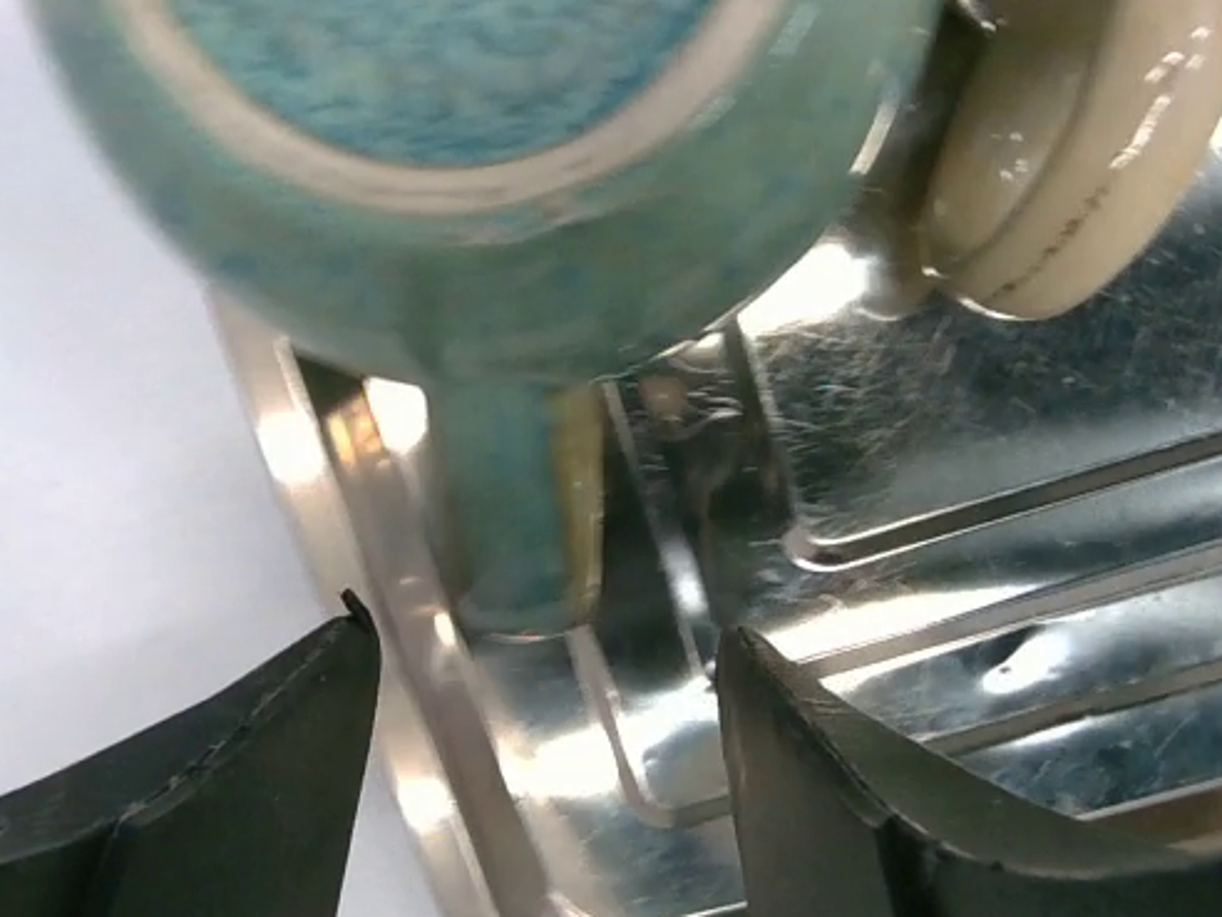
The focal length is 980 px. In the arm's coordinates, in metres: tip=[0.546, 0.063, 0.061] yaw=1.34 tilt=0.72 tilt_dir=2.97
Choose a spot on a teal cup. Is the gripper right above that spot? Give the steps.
Teal cup: at (493, 160)
Where the gripper would land: (561, 587)
Error right in the picture ≈ 0.000 m
Error up in the picture ≈ 0.062 m
Picture right, in the arm's axes = (cos(yaw), sin(yaw)) = (cos(1.34), sin(1.34)) = (0.229, 0.973)
Picture up, in the arm's axes = (-sin(yaw), cos(yaw)) = (-0.973, 0.229)
Move = error right * picture right + error up * picture up = 0.000 * (0.229, 0.973) + 0.062 * (-0.973, 0.229) = (-0.060, 0.014) m
Target = tip + move = (0.546, 0.063) + (-0.060, 0.014) = (0.486, 0.077) m
Length of the move = sqrt((-0.060)^2 + 0.014^2) = 0.062 m
Lined up (within 0.02 m)? 0.062 >= 0.02, so no
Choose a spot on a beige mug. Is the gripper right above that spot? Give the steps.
Beige mug: at (1128, 31)
Where the gripper would land: (561, 587)
Error right in the picture ≈ 0.070 m
Error up in the picture ≈ 0.081 m
Picture right, in the arm's axes = (cos(yaw), sin(yaw)) = (cos(1.34), sin(1.34)) = (0.229, 0.973)
Picture up, in the arm's axes = (-sin(yaw), cos(yaw)) = (-0.973, 0.229)
Move = error right * picture right + error up * picture up = 0.070 * (0.229, 0.973) + 0.081 * (-0.973, 0.229) = (-0.063, 0.087) m
Target = tip + move = (0.546, 0.063) + (-0.063, 0.087) = (0.483, 0.150) m
Length of the move = sqrt((-0.063)^2 + 0.087^2) = 0.107 m
Lined up (within 0.02 m)? 0.107 >= 0.02, so no
